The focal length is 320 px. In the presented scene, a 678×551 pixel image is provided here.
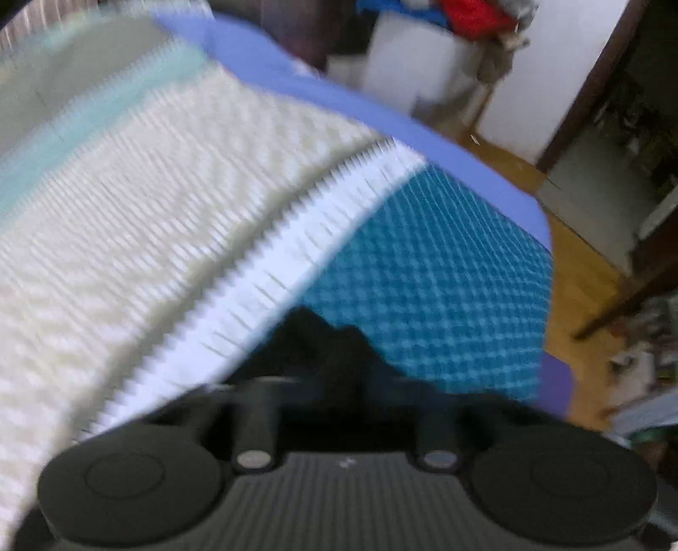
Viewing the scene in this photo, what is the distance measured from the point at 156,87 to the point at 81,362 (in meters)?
0.284

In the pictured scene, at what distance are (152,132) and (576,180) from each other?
63.08 inches

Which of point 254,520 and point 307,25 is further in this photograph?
point 307,25

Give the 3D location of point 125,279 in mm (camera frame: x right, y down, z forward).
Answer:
(-115, -5, 134)

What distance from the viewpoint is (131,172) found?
0.171 metres

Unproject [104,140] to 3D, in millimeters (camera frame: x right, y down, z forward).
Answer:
(-212, -129, 190)

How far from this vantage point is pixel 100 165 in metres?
0.174

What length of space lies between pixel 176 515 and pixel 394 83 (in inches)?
17.75

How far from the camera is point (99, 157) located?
0.587 ft

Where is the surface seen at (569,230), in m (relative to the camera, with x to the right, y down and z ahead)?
(1.059, -0.278, 1.215)

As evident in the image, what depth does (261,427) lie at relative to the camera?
0.067 meters

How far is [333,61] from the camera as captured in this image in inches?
14.73

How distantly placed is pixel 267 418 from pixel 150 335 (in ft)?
0.288

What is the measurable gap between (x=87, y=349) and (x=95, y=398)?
2.5 centimetres

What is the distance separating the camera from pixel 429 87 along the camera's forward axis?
13.62 inches

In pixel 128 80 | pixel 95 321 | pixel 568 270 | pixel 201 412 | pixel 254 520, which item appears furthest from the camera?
pixel 568 270

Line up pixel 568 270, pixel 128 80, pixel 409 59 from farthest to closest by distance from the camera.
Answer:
pixel 568 270 > pixel 409 59 > pixel 128 80

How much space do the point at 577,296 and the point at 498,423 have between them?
51.38 inches

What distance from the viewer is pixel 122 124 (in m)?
0.201

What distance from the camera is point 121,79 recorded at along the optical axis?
9.36 inches

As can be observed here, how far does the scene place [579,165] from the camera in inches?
43.19

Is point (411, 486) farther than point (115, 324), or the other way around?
point (115, 324)

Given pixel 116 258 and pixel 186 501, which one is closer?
pixel 186 501
